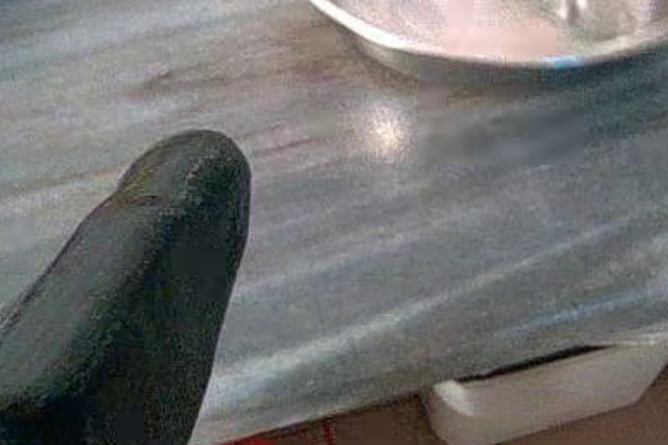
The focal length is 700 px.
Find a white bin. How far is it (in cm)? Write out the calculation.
Location: (474, 413)
Edges: (429, 421), (659, 372)
Span in pixels = √((659 - 429)² + (421 - 372)²) = 235 px
Actual span ≈ 27.2 cm
Distance from the camera = focal length · actual span / span in pixels = 700 · 27.2 / 235 = 81.0 cm
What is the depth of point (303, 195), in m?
0.19
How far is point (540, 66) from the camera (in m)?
0.22
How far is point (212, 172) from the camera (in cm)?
8.8
